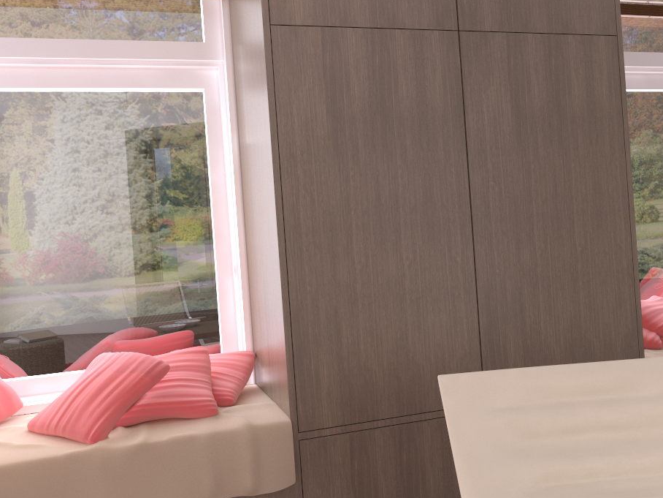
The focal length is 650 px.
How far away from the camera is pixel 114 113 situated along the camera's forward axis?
2.62m

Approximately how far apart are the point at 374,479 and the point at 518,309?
780 millimetres

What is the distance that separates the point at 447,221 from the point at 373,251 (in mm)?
297

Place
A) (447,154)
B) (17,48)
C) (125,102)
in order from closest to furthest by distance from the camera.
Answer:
(447,154)
(17,48)
(125,102)

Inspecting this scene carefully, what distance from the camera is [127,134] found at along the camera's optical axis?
8.64 feet

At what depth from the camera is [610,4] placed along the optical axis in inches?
97.5

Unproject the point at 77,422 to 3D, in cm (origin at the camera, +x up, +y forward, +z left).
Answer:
(-53, 199, 78)

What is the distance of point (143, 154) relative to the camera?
2652 millimetres

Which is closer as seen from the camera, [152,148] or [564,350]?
[564,350]

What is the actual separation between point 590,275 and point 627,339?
11.7 inches

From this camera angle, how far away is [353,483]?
84.5 inches

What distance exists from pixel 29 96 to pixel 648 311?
9.05 ft

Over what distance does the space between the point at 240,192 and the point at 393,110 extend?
77cm

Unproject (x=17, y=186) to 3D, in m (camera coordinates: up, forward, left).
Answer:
(0.24, 2.51, 1.22)

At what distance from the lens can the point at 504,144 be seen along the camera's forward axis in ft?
7.65

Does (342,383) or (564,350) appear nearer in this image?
(342,383)

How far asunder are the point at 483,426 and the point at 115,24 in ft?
6.84

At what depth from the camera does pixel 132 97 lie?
2.64 meters

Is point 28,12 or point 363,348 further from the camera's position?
point 28,12

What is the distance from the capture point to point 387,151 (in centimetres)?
220

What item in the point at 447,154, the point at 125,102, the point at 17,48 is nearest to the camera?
the point at 447,154

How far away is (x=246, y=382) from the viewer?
8.08 feet

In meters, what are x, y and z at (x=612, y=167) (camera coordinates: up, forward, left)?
(0.31, 2.47, -1.07)
